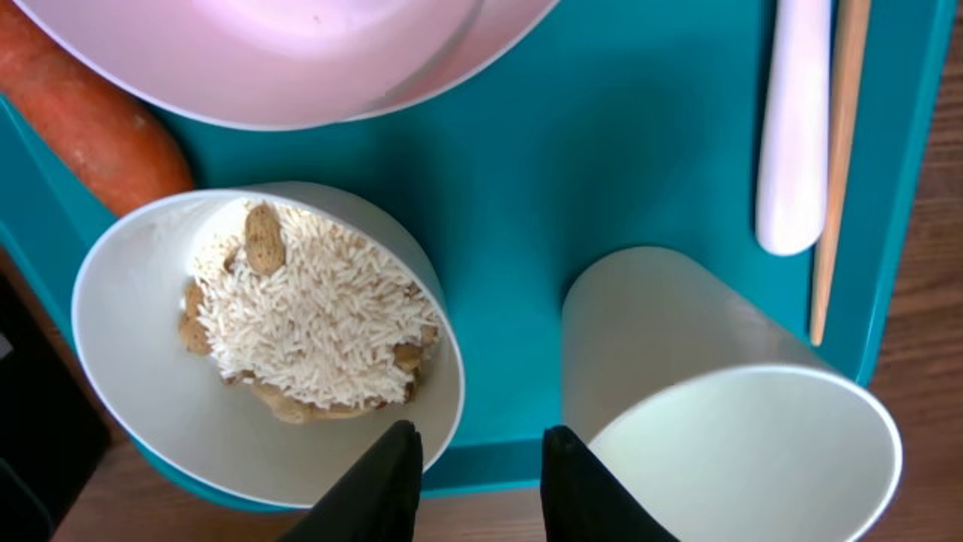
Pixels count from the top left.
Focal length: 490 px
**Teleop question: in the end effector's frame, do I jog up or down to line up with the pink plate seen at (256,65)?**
up

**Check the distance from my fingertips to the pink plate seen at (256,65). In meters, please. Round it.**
~0.12 meters

